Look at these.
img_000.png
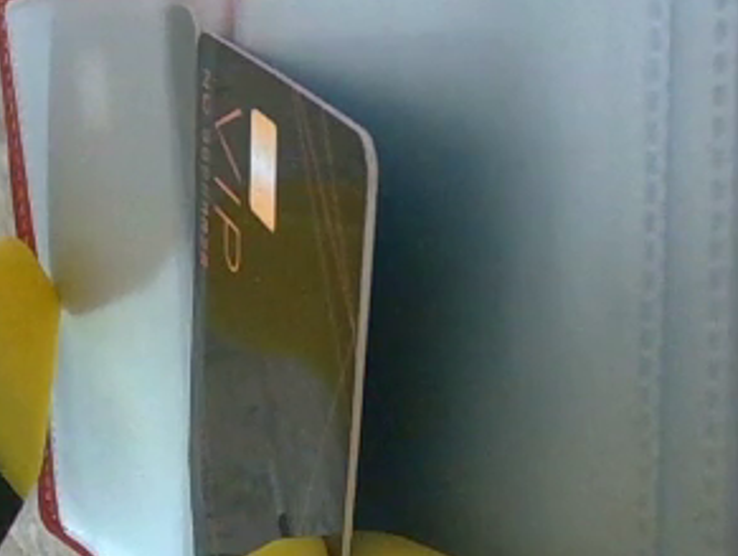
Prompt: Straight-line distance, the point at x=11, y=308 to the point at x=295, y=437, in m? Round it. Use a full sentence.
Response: The Euclidean distance from the point at x=11, y=308 to the point at x=295, y=437 measures 0.07m.

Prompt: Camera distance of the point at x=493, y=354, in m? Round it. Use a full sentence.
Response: The distance from the camera to the point at x=493, y=354 is 0.09m.

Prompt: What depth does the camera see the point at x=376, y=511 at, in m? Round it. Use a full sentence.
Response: Judging by eye, the point at x=376, y=511 is 0.11m from the camera.

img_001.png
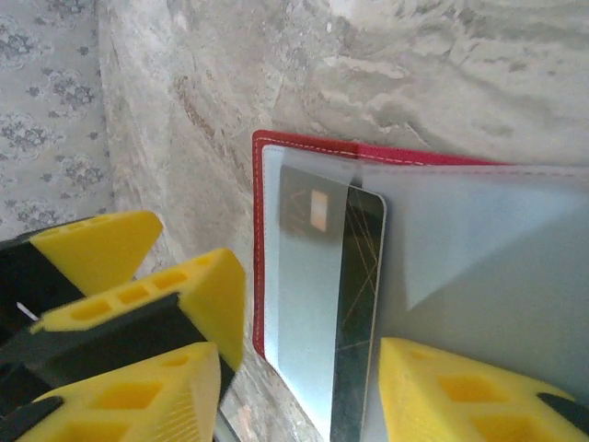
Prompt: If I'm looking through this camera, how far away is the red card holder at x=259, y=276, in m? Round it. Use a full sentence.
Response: The red card holder at x=259, y=276 appears at a camera distance of 0.17m.

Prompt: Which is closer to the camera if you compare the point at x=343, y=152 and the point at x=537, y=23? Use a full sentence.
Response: When the point at x=343, y=152 and the point at x=537, y=23 are compared by distance to the camera, the closer is the point at x=537, y=23.

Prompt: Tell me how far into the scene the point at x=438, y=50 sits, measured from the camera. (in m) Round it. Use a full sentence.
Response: Relative to the camera, the point at x=438, y=50 sits at a depth of 0.08m.

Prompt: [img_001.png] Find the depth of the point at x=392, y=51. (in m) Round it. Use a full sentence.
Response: Judging by eye, the point at x=392, y=51 is 0.09m from the camera.

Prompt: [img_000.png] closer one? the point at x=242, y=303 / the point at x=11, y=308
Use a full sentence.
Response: Of the point at x=11, y=308 and the point at x=242, y=303, the one nearer the lens is the point at x=242, y=303.

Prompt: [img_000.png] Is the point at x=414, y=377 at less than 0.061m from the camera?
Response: no

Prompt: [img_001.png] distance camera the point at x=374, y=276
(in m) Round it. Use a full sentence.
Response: Along the camera's viewing axis, the point at x=374, y=276 is 0.10m out.

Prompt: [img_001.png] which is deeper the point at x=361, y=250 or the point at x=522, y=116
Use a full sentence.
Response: When the point at x=361, y=250 and the point at x=522, y=116 are compared by camera distance, the farther is the point at x=361, y=250.

